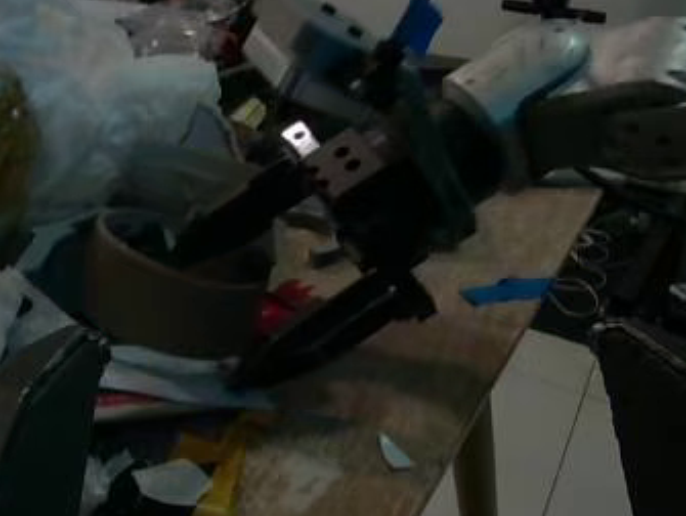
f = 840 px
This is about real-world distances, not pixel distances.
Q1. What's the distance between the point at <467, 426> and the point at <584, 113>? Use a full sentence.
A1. The vector from the point at <467, 426> to the point at <584, 113> has a length of 0.134 m.

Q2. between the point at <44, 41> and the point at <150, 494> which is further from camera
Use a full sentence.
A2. Ranking the point at <44, 41> and the point at <150, 494> by depth, the farther comes out as the point at <44, 41>.

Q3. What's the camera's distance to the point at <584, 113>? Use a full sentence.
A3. The camera is separated from the point at <584, 113> by 0.330 m.

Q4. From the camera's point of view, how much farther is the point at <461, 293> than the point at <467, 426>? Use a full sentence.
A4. The front-to-back separation from the point at <467, 426> back to the point at <461, 293> is 0.099 m.

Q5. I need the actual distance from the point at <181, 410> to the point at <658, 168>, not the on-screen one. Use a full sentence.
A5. The estimated distance from the point at <658, 168> to the point at <181, 410> is 0.206 m.

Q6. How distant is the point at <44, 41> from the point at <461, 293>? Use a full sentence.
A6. The point at <461, 293> and the point at <44, 41> are 0.245 m apart.

